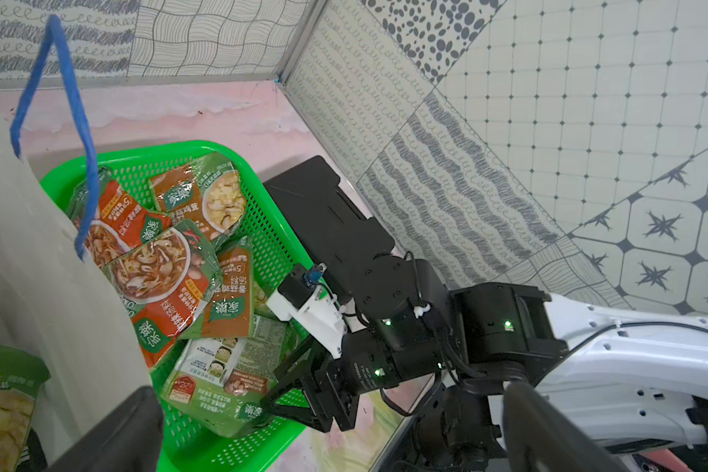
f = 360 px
1. What depth does the camera see the basket at (x=210, y=456) at?
a: 208 mm
b: 378 mm
c: 688 mm
d: 114 mm
b
2. to point at the basket at (x=210, y=456) how must the gripper move in left right and up down
a: right: 130 mm, down: 308 mm
b: right: 130 mm, up: 308 mm
c: left: 130 mm, down: 308 mm
d: left: 130 mm, up: 308 mm
c
